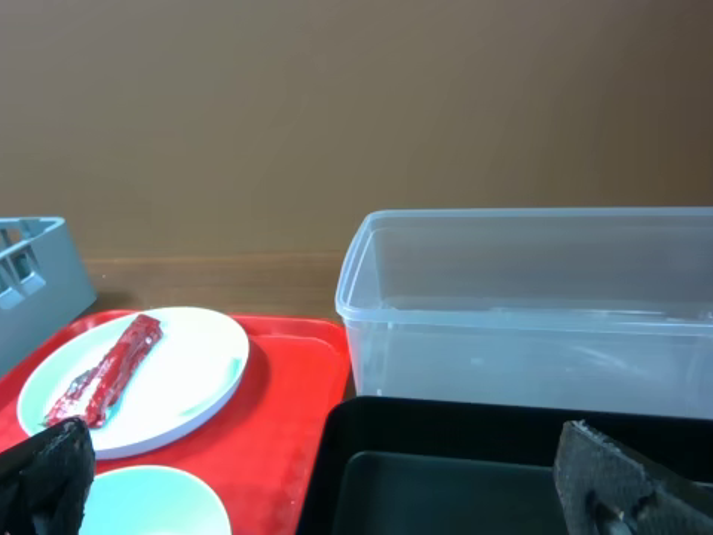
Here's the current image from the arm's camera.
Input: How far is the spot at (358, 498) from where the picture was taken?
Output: It's 29.4 cm away.
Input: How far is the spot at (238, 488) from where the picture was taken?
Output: It's 30.4 cm away.
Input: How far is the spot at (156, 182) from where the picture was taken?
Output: It's 61.5 cm away.
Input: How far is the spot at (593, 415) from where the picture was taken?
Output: It's 29.4 cm away.
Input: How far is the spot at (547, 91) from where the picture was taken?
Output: It's 53.3 cm away.
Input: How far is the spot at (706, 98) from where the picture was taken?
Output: It's 52.4 cm away.
